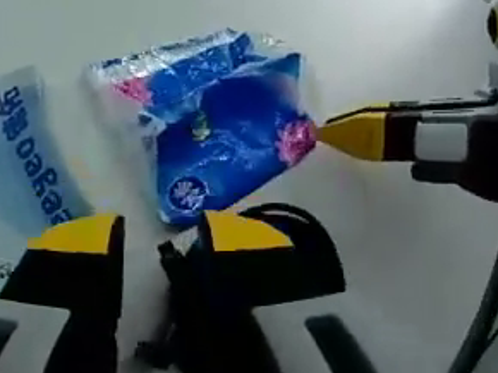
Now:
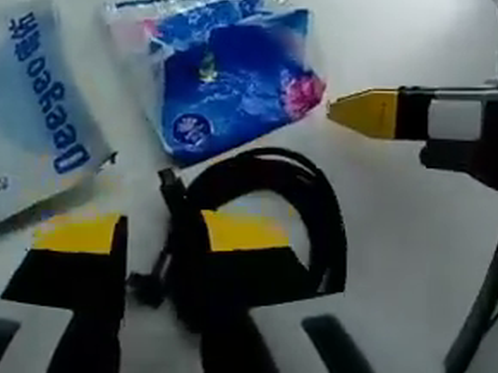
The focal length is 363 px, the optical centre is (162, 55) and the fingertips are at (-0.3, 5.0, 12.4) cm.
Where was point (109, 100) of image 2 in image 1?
[101, 176]
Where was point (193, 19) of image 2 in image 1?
[182, 73]
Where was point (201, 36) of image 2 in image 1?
[193, 100]
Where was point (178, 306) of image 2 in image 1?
[184, 364]
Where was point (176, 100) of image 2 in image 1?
[170, 165]
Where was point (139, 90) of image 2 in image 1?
[132, 158]
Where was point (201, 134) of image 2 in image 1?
[198, 198]
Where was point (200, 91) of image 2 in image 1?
[194, 153]
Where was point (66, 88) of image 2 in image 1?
[58, 172]
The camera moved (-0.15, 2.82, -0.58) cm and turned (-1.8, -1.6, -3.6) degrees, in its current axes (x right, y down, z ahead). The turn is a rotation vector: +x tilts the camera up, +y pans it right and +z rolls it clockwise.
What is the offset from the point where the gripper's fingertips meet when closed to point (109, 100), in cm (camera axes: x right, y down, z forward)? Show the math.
Match in image 1: (101, 176)
Lens distortion: too large to triangulate
Depth ≈ 18.6 cm
Right of the camera = (x - centre x) · depth / focal length = (109 - 162) · 18.6 / 363 = -2.7 cm
Down from the camera = (y - centre y) · depth / focal length = (100 - 55) · 18.6 / 363 = 2.3 cm
From the fingertips = (right, down, depth) - fingertips = (-2.7, 2.3, 18.6) - (-0.3, 5.0, 12.4) = (-2.4, -2.7, 6.2) cm
Would closing now pinch that exact spot? no
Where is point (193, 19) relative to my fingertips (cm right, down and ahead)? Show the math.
Match in image 1: (182, 73)
Lens distortion: small
Without the rotation = (182, 73) rotated by (1.8, 1.6, 3.6) degrees = (191, 63)
Parallax in y = 63 - 19 = 44 px
Pixels from centre = 63 - 55 = 8 px
Depth = (focal length · move down - pixels from centre · move ahead) / parallax = (363 · 2.82 - 8 · (-0.58)) / 44 = (1023.66 - (-4.64)) / 44 = 1028.3 / 44 = 23.4 cm
Right of the camera = (x - centre x) · depth / focal length = (193 - 162) · 23.4 / 363 = 2.0 cm
Down from the camera = (y - centre y) · depth / focal length = (19 - 55) · 23.4 / 363 = -2.3 cm
From the fingertips = (right, down, depth) - fingertips = (2.0, -2.3, 23.4) - (-0.3, 5.0, 12.4) = (2.3, -7.3, 11.0) cm
Would closing now pinch that exact spot? no
